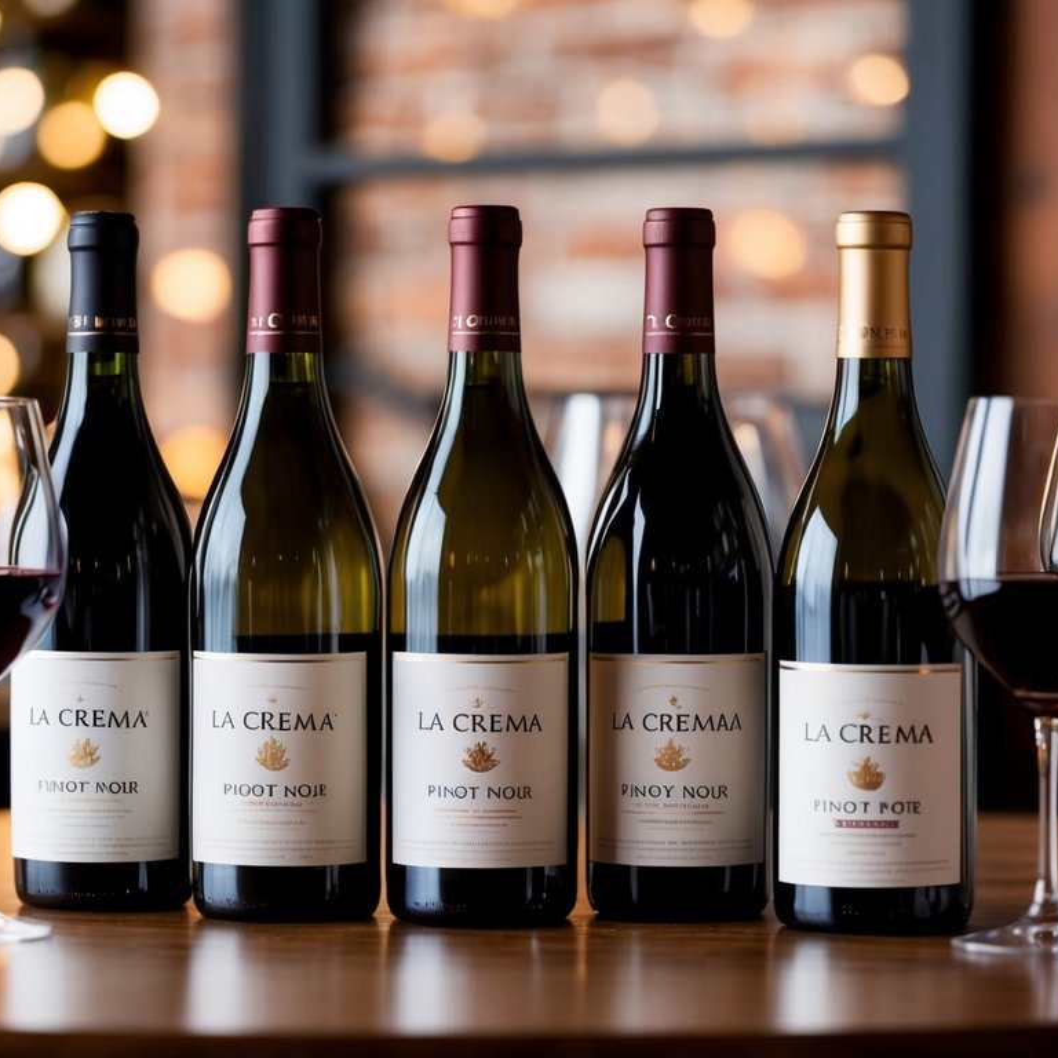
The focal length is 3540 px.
**Is the white wine label at [869, 776] more than 0.055 m wide, edge to edge? (Y/N)**
Y.

**I need the length of the dark green wine bottle at [485, 631]. Tell me briefly.**
Approximately 0.30 m.

**I'm about to grab the burgundy foil capsule at [284, 281]. How wide is it? Tell me briefly.**
Maybe 0.03 m.

**wondering how long the wine bottle at [869, 644] is
Tell me briefly.**
Somewhere around 0.30 m.

**Does the dark green wine bottle at [485, 631] measure less than 0.2 m from side to side? (Y/N)**
Y.

